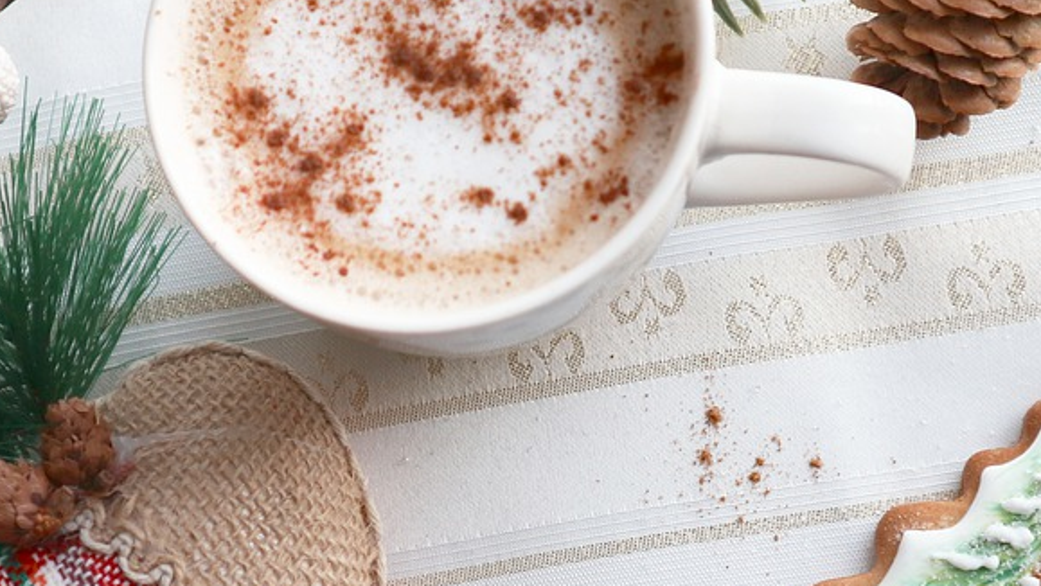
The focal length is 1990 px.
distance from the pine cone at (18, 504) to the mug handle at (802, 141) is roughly one hundred thirty-seven millimetres
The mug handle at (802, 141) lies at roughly two hundred seventy-nine millimetres from the camera.
